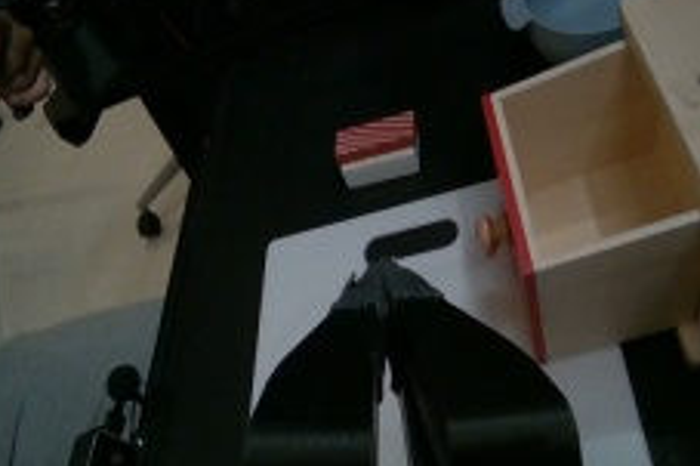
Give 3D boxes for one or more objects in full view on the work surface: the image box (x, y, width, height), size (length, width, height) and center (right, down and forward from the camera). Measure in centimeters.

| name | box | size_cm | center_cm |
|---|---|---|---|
| red and white block | [336, 111, 83, 77] | [7.0, 3.2, 2.6] | [2.6, -5.3, 42.3] |

